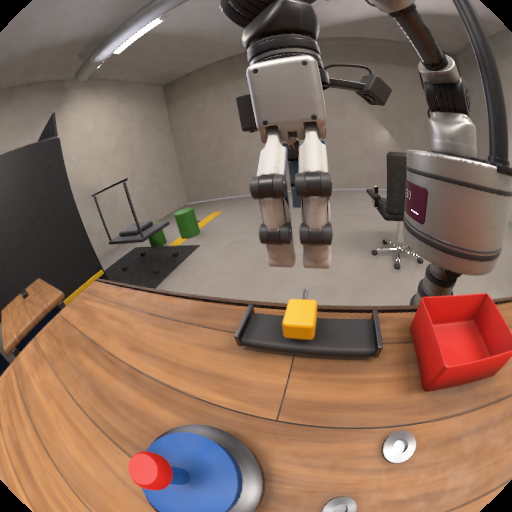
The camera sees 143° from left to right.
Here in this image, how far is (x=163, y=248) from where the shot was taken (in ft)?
10.228

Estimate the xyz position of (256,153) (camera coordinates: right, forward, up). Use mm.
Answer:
(13, 5003, 2736)

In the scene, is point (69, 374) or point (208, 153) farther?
point (208, 153)

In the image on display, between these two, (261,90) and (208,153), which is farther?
(208,153)

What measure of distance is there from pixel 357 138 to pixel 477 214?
5103 mm

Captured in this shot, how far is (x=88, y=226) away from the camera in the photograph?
126.04 inches

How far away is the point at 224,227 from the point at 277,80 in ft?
11.362

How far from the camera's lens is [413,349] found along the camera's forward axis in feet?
0.767

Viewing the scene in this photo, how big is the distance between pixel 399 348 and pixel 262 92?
0.369 m

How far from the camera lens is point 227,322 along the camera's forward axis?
1.246ft

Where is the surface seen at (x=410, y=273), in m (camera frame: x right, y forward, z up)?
(1.475, 1.565, -0.167)

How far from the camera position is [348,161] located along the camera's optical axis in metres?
4.385

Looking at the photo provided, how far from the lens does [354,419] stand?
0.581 ft

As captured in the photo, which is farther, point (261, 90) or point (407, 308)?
point (407, 308)

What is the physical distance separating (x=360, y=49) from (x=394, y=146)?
106.59 inches

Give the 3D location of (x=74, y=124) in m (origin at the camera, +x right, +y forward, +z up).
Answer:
(-3.739, 2.383, 2.709)

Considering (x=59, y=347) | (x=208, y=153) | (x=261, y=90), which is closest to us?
(x=261, y=90)

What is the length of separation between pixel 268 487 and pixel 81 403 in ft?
1.149

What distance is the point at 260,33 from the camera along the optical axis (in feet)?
0.296

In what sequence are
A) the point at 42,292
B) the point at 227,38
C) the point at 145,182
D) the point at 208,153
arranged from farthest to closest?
the point at 208,153
the point at 145,182
the point at 227,38
the point at 42,292

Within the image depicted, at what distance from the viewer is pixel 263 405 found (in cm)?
22.4

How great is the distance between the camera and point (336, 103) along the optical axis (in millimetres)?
3711

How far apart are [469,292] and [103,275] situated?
3.951m
